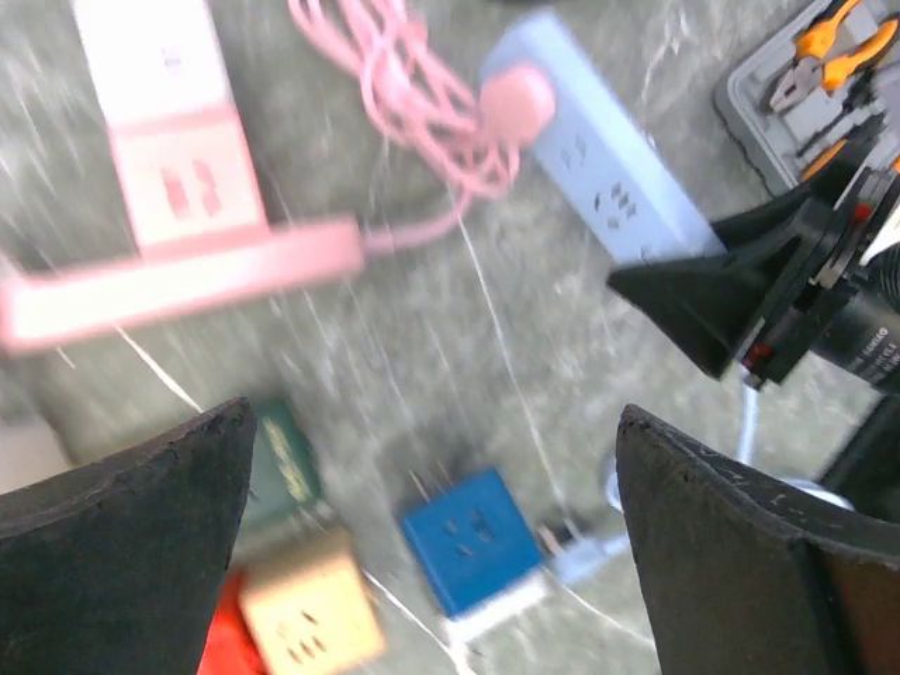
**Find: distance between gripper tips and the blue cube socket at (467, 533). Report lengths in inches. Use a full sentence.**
The blue cube socket at (467, 533) is located 7.3 in from the end effector's fingertips.

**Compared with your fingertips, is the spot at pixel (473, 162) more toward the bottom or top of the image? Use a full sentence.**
The spot at pixel (473, 162) is nearer the top of the image than the fingertips.

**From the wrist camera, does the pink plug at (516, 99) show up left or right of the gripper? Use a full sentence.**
Aligning the TCP with the pink plug at (516, 99) requires a shift to the right.

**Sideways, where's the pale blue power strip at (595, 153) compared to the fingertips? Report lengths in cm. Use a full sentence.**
Laterally, the pale blue power strip at (595, 153) lies away from the gripper tips by 7.1 cm right.

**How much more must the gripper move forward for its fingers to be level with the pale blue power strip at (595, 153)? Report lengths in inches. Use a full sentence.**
The fingertips would draw even with the pale blue power strip at (595, 153) after a forward move of 7.1 in.

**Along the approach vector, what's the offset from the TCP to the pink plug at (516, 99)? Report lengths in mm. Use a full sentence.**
Along the gripper's pointing direction, the pink plug at (516, 99) lies ahead of the fingertips by 196 mm.

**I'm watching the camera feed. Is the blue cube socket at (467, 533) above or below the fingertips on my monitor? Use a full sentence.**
The blue cube socket at (467, 533) appears below the fingertips in the image.

